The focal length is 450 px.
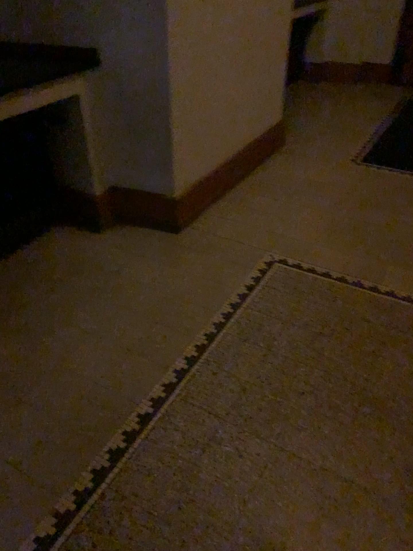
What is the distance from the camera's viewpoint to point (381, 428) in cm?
162

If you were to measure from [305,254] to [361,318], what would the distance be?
0.56 metres

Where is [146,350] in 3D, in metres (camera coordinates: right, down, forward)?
(-0.25, 0.34, 1.91)

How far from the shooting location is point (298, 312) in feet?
6.97

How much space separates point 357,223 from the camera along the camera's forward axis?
2779mm

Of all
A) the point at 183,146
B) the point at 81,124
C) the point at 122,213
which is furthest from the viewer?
the point at 122,213

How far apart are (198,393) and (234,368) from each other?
0.64 ft

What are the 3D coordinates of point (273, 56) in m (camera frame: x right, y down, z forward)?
(0.49, -1.55, 3.30)

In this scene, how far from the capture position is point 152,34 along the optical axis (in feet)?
7.05

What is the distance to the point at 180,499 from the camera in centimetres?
140

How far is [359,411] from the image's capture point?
1677 mm

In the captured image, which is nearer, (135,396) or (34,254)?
(135,396)

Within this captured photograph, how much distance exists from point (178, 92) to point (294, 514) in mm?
1974

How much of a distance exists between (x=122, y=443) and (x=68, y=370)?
422 mm

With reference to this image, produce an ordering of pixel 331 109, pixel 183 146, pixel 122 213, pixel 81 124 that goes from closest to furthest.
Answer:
pixel 81 124, pixel 183 146, pixel 122 213, pixel 331 109

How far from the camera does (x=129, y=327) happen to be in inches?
80.0

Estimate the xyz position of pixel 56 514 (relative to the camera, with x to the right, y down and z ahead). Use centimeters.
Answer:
(-45, 73, 135)

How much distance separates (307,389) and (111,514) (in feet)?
2.72

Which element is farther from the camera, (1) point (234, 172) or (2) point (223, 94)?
(1) point (234, 172)

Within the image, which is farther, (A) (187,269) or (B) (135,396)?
(A) (187,269)

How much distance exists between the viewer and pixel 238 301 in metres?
2.18

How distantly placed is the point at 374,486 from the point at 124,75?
2.11 m

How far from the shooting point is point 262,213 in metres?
2.90
